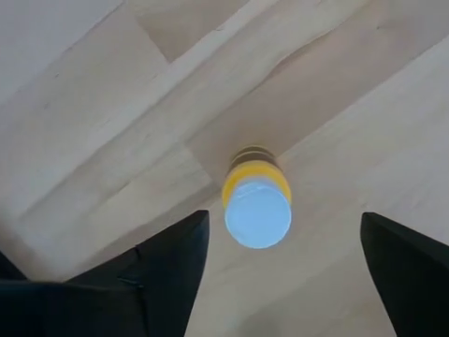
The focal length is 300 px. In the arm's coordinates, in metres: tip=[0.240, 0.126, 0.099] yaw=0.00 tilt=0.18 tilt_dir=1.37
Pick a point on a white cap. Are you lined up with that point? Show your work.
White cap: pixel (257, 208)
Where the gripper would land: (279, 213)
Offset right in the picture ≈ -0.009 m
Offset up in the picture ≈ 0.003 m
Picture right, in the arm's axes = (cos(yaw), sin(yaw)) = (cos(0.00), sin(0.00)) = (1.000, 0.000)
Picture up, in the arm's axes = (-sin(yaw), cos(yaw)) = (0.000, 1.000)
Move = offset right × picture right + offset up × picture up = -0.009 × (1.000, 0.000) + 0.003 × (0.000, 1.000) = (-0.009, 0.003) m
Target = tip + move = (0.240, 0.126) + (-0.009, 0.003) = (0.231, 0.129) m
Length of the move = √((-0.009)² + 0.003²) = 0.009 m
Lined up (within 0.02 m)? 0.009 < 0.02, so yes
